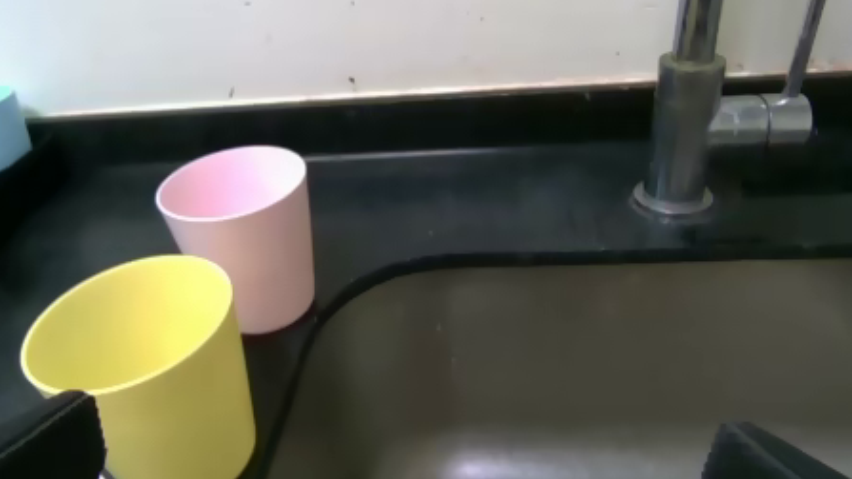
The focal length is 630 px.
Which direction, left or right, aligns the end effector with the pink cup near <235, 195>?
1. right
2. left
2.
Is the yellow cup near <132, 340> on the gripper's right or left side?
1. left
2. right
1.
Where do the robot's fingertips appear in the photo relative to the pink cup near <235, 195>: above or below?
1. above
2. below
2.
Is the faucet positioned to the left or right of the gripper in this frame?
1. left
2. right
2.
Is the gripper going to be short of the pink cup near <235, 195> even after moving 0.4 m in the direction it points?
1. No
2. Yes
1.
